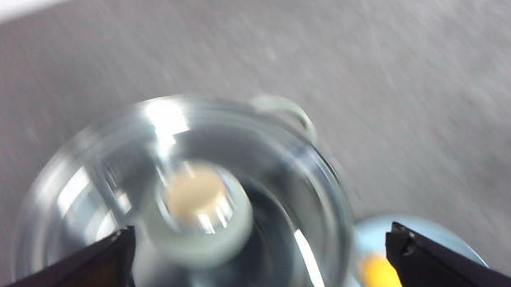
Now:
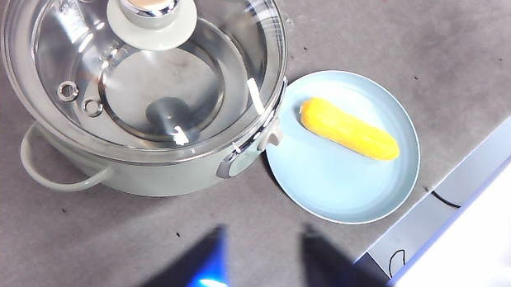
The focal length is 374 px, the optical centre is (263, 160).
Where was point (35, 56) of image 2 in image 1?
hidden
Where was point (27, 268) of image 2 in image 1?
out of view
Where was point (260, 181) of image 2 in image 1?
out of view
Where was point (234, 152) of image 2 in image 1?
out of view
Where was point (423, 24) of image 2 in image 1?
[485, 156]
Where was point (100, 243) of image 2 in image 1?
out of view
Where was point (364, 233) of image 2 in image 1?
out of view
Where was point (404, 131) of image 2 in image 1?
out of view
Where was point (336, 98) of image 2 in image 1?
hidden
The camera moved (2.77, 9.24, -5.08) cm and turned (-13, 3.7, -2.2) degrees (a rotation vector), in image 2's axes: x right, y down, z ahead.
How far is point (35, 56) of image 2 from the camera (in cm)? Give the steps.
In image 1: hidden, so can't triangulate
Estimated depth ~ 31.8 cm
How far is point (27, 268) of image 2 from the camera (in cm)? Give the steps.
In image 1: out of view, so can't triangulate
Estimated depth ~ 39.0 cm
